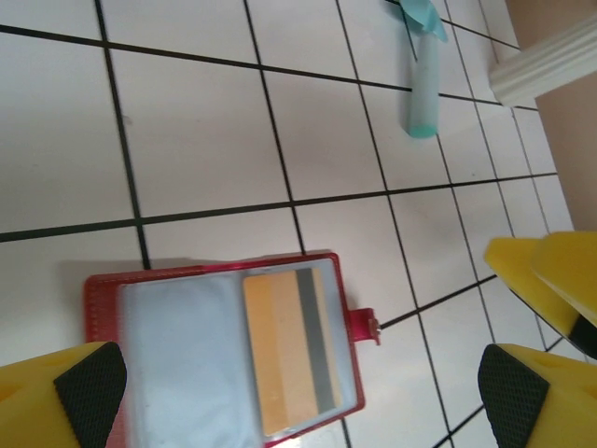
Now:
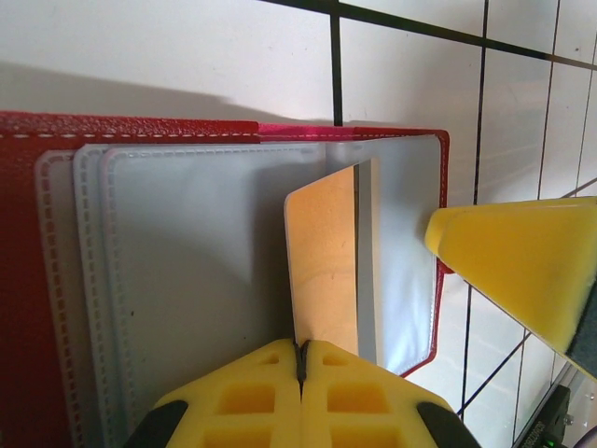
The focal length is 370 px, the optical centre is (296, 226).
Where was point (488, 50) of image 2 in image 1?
[391, 195]
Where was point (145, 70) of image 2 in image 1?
[219, 245]
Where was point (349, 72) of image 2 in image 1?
[303, 227]
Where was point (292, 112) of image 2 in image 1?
[277, 250]
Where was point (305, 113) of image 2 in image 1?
[284, 249]
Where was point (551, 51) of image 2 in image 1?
[448, 182]
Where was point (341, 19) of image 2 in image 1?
[295, 207]
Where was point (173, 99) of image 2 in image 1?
[229, 254]
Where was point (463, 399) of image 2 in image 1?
[447, 427]
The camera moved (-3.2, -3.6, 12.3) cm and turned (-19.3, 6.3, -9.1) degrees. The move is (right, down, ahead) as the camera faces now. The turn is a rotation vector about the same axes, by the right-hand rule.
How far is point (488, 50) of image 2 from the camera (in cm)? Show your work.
Match in image 1: (391, 195)
Lens distortion: small
With the camera's turn undone = (391, 195) rotated by (19.3, -6.3, 9.1) degrees = (369, 77)
Parallax in x = 369 − 488 = -119 px
Pixels from centre = 369 − 296 = 73 px
Depth = (focal length × move right − pixels from centre × move ahead) ÷ parallax = (370 × (-3.2) − 73 × 12.3) ÷ (-119) = (-1184 − 897.9) ÷ (-119) = -2081.9 ÷ (-119) = 17.5 cm
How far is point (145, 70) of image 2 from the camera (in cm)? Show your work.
Match in image 1: (219, 245)
Lens distortion: small
With the camera's turn undone = (219, 245) rotated by (19.3, -6.3, 9.1) degrees = (179, 99)
Parallax in x = 179 − 145 = 34 px
Pixels from centre = 179 − 296 = -117 px
Depth = (focal length × move right − pixels from centre × move ahead) ÷ parallax = (370 × (-3.2) − (-117) × 12.3) ÷ 34 = (-1184 − (-1439.1)) ÷ 34 = 255.1 ÷ 34 = 7.5 cm
